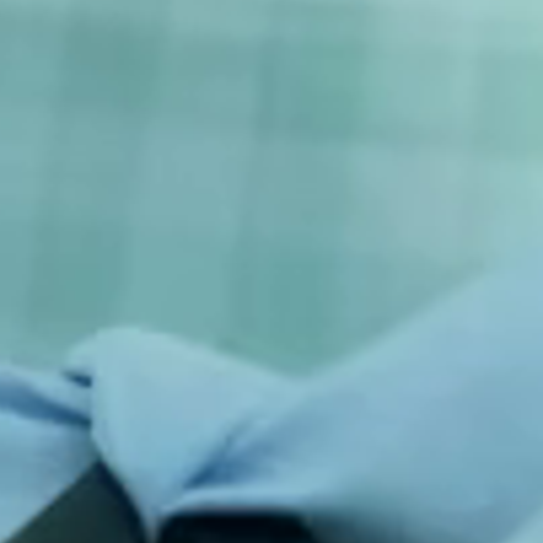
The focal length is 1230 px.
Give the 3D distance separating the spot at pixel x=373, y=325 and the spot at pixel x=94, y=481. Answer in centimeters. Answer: About 28 cm, straight-line.
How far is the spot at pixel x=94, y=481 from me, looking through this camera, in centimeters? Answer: The depth is 17 cm.
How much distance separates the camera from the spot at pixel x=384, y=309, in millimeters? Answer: About 451 mm.
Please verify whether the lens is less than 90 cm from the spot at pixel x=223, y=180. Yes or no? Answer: Yes
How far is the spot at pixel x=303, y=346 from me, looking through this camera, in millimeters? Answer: Around 453 mm.
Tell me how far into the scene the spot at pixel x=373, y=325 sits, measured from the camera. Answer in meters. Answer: It's 0.45 m away.
